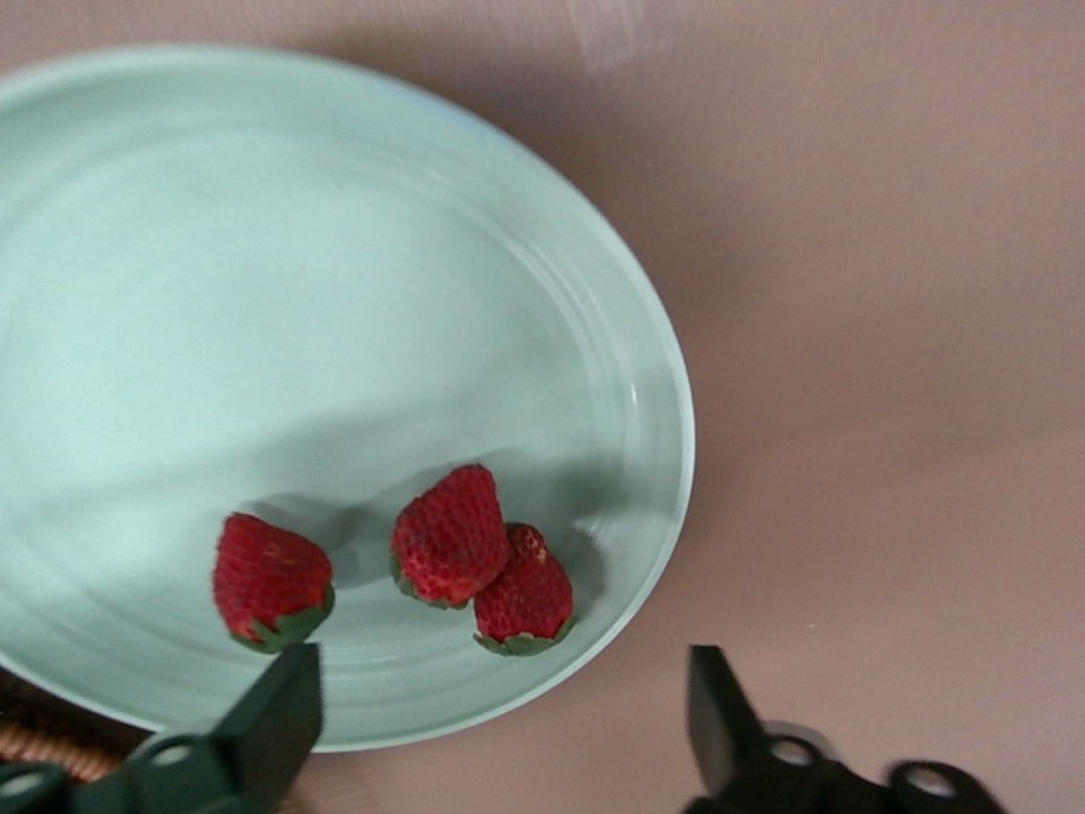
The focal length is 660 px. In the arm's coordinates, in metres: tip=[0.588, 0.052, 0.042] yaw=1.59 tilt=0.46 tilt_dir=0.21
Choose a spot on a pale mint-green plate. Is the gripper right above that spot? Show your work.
Pale mint-green plate: at (255, 255)
Going straight down, the gripper lands at: (502, 600)
Gap right in the image ≈ -0.052 m
Gap up in the image ≈ 0.093 m
Image right, in the arm's axes = (cos(yaw), sin(yaw)) = (cos(1.59), sin(1.59)) = (-0.019, 1.000)
Image up, in the arm's axes = (-sin(yaw), cos(yaw)) = (-1.000, -0.019)
Move = gap right × image right + gap up × image up = -0.052 × (-0.019, 1.000) + 0.093 × (-1.000, -0.019) = (-0.092, -0.054) m
Target = tip + move = (0.588, 0.052) + (-0.092, -0.054) = (0.496, -0.002) m
Distance to move = √((-0.092)² + (-0.054)²) = 0.107 m
Lined up (within 0.02 m)? 0.107 ≥ 0.02, so no
